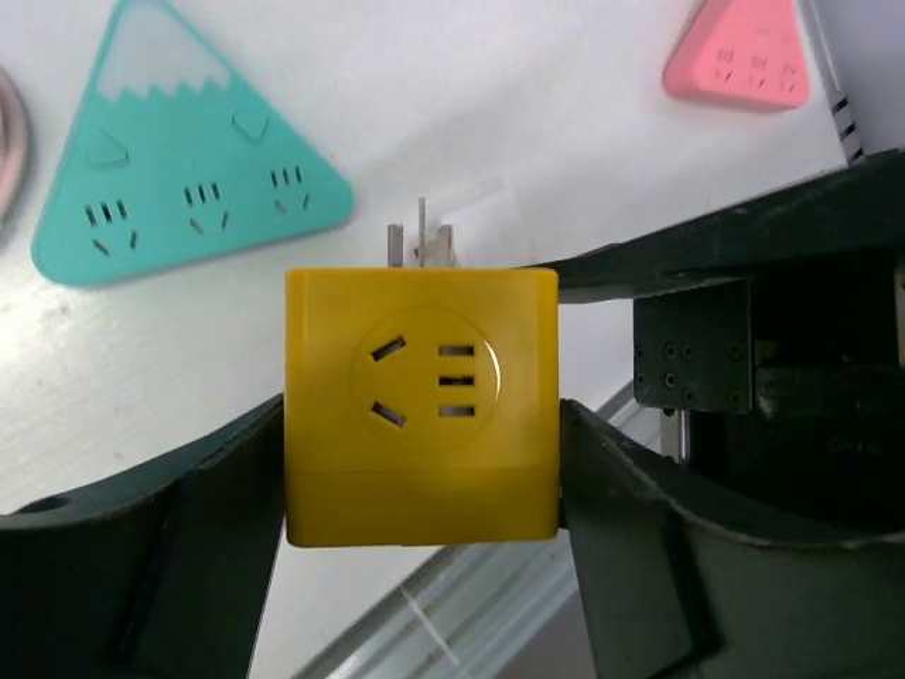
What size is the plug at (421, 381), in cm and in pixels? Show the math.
Real size ~ 5.8 cm
Edge pixels: (421, 268), (421, 543)
Size in pixels = 543 - 268 = 275 px
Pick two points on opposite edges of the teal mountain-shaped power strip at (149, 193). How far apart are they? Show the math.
Real size ~ 12.5 cm
Edge pixels: (61, 282), (252, 91)
Size in pixels = sqrt((252 - 61)**2 + (282 - 91)**2) = 270 px
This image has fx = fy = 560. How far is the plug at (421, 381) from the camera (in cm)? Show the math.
Distance from the camera = focal length * real size / size in pixels = 560 * 5.8 / 275 = 11.8 cm
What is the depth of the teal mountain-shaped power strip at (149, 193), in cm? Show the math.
Distance from the camera = focal length * real size / size in pixels = 560 * 12.5 / 270 = 25.9 cm
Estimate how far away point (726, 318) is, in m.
0.169
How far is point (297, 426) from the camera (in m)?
0.114
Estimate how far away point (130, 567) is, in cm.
7.5
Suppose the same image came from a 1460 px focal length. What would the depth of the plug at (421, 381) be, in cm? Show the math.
Distance from the camera = focal length * real size / size in pixels = 1460 * 5.8 / 275 = 30.8 cm
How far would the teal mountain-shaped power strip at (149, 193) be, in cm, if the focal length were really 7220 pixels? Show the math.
Distance from the camera = focal length * real size / size in pixels = 7220 * 12.5 / 270 = 334.3 cm
